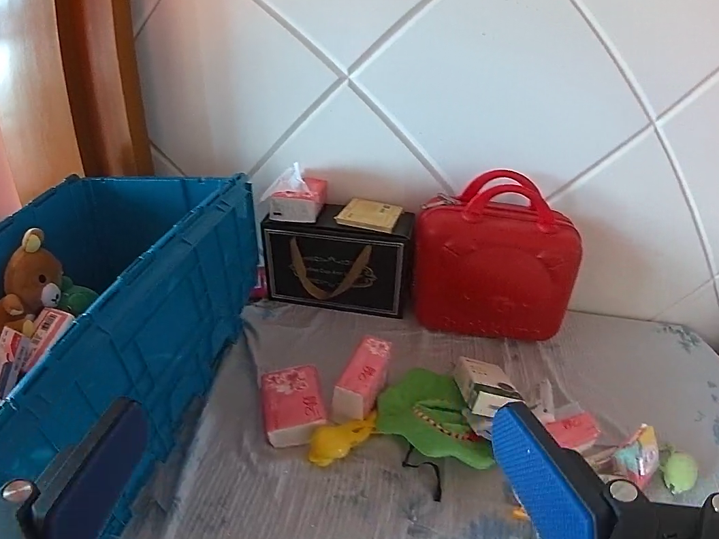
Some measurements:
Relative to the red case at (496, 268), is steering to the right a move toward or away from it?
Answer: toward
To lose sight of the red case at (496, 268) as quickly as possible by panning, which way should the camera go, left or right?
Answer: left
